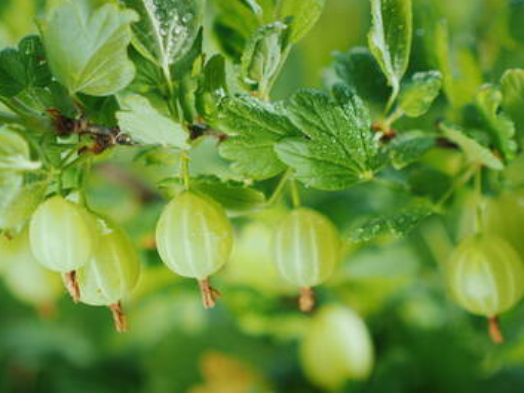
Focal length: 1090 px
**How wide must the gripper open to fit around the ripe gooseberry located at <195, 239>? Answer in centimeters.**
About 1.7 centimetres.

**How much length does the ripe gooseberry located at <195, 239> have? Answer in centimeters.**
About 2.6 centimetres.

